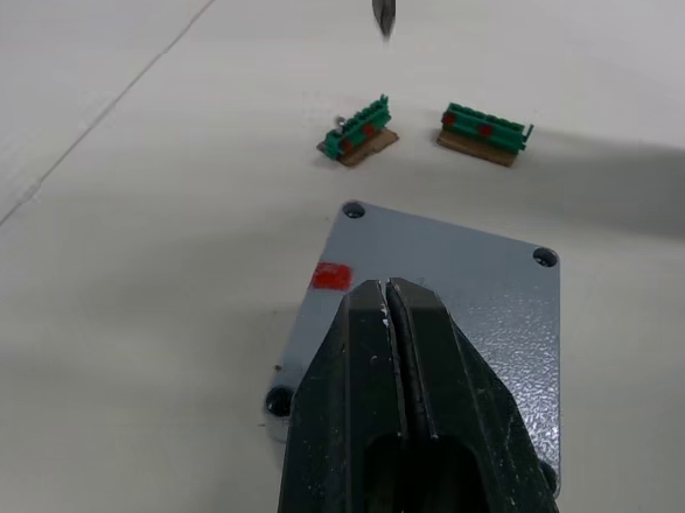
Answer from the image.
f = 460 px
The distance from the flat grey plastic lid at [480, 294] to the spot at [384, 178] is 13.8 cm.
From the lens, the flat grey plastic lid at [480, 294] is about 12.6 cm away.
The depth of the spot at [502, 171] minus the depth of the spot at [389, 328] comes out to 19.1 cm.
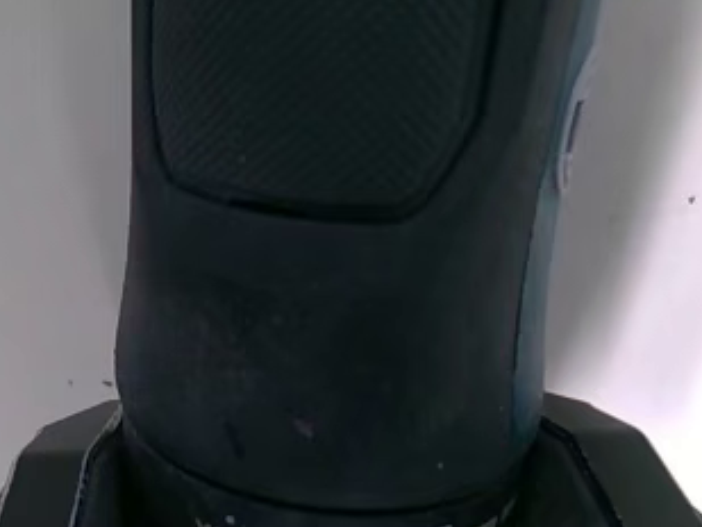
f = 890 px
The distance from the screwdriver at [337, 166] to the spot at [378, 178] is 0.3 cm.
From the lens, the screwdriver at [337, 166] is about 6.6 cm away.
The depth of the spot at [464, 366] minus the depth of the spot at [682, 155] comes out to -2.8 cm.
